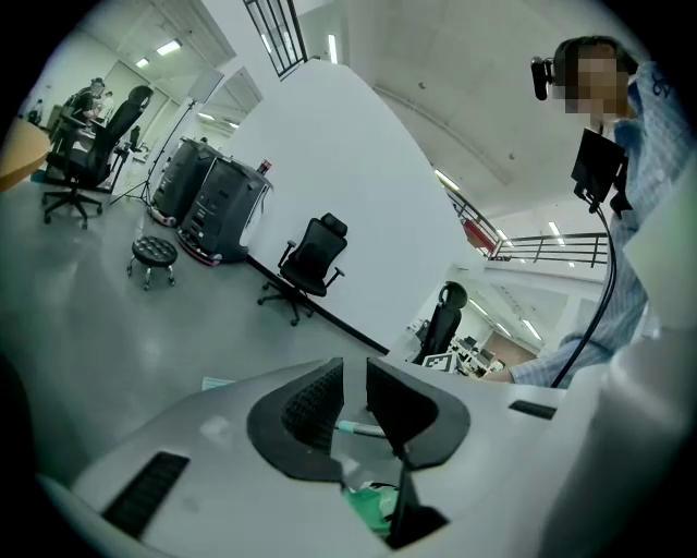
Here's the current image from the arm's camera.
1. What's the distance from my viewpoint to the surface at (x=285, y=323)? (in m)
1.56 m
2. What's the distance from my viewpoint to the surface at (x=308, y=352)? (in m)
1.38 m
3. What's the distance from my viewpoint to the surface at (x=225, y=301)? (in m)
1.22 m
4. What's the distance from my viewpoint to the surface at (x=261, y=282)? (in m)
1.94 m
5. What's the distance from my viewpoint to the surface at (x=296, y=216)? (in m)
2.00 m
6. What's the distance from my viewpoint to the surface at (x=361, y=149)? (in m)
1.86 m
